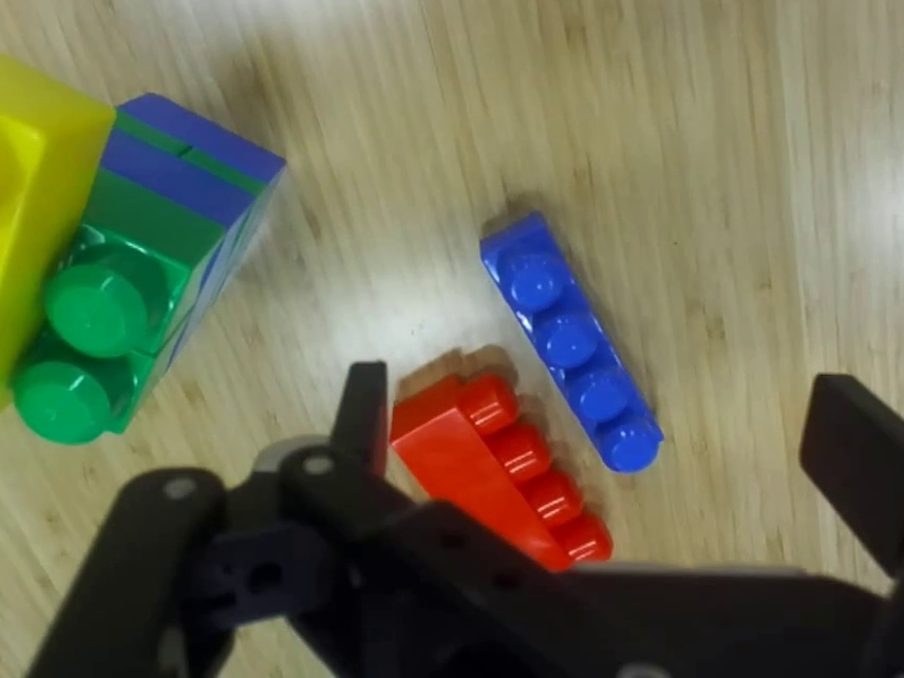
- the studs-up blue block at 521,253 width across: 1.1in
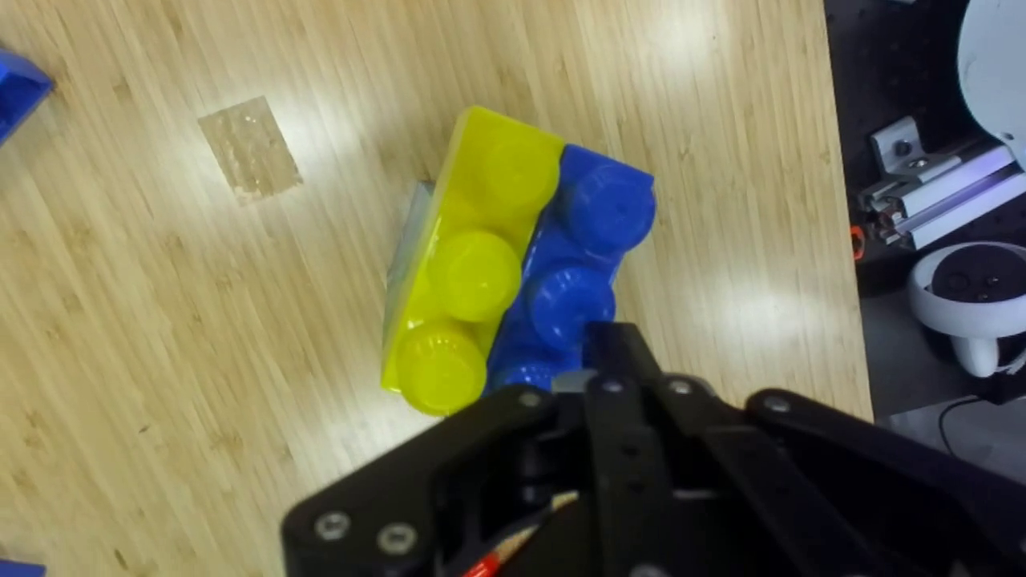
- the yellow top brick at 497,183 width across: 1.4in
